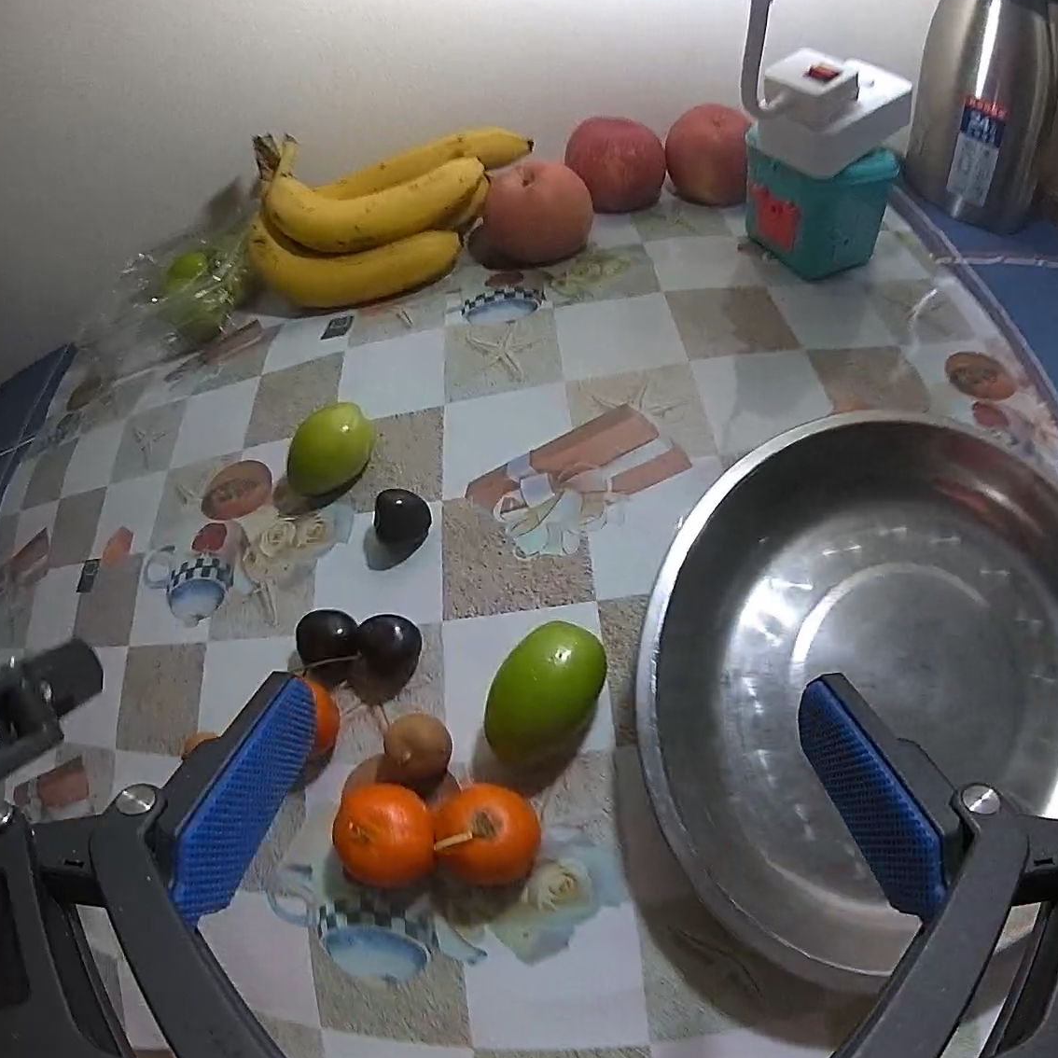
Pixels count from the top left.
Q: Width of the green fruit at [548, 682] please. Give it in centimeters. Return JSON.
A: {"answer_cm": 3.6}
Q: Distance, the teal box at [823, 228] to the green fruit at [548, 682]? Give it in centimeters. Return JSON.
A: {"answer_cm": 29.5}
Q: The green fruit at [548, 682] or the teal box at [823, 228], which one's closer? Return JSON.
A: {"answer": "green fruit"}
